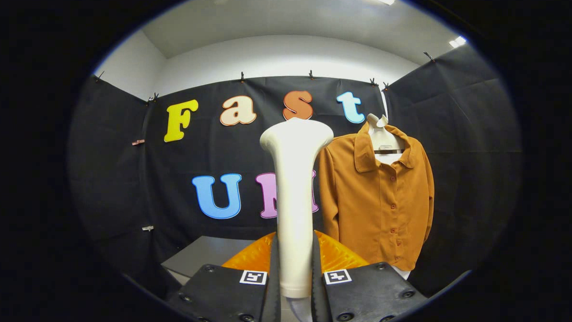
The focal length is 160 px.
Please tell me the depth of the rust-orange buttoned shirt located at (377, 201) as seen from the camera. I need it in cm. Approximately 38.0 cm.
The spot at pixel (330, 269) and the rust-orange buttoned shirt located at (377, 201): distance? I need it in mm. Just about 392 mm.
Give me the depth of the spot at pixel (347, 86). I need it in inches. 42.1 in from the camera.
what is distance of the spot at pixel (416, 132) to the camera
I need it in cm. Roughly 80.4 cm.
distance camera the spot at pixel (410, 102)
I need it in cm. It's 81.8 cm away.
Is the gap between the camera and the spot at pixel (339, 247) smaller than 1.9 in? nope
